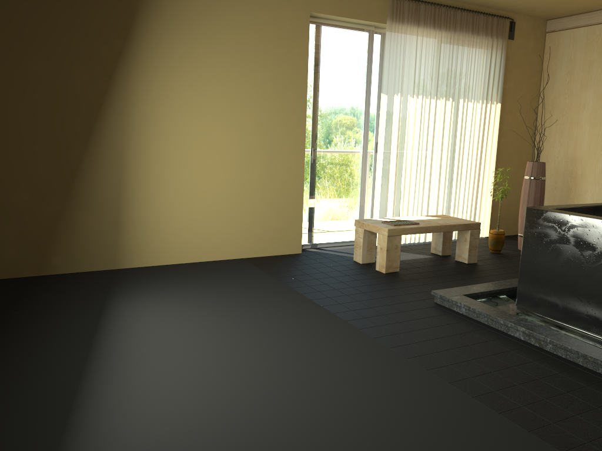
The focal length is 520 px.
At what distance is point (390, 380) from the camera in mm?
2575

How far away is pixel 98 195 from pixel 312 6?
2.59m

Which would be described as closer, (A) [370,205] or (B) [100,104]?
(B) [100,104]

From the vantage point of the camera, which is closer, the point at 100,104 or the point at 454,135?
the point at 100,104

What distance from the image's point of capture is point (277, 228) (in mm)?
5068

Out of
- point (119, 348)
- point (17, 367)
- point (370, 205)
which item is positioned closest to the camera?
point (17, 367)

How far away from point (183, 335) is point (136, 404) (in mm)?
790

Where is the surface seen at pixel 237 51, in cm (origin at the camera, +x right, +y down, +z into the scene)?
(-56, -147, 461)

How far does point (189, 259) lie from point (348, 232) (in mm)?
1825

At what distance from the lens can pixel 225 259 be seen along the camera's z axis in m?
4.86

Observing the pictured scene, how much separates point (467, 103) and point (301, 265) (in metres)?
2.81

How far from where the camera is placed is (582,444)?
6.83 feet

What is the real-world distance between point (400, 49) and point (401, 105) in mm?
563

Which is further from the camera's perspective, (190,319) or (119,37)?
(119,37)

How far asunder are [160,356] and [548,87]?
225 inches

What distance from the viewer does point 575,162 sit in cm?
610

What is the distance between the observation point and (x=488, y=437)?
2.11 m

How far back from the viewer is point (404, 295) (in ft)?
13.0

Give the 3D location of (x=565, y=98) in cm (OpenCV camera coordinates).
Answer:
(314, -141, 619)

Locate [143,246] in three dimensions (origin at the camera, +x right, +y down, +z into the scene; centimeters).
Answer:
(-135, 25, 449)

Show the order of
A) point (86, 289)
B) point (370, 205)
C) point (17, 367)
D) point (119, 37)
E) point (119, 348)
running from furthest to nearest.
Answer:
point (370, 205) > point (119, 37) > point (86, 289) > point (119, 348) > point (17, 367)

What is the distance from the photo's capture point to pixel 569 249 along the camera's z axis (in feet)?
10.7

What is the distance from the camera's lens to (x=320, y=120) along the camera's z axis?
17.4 ft
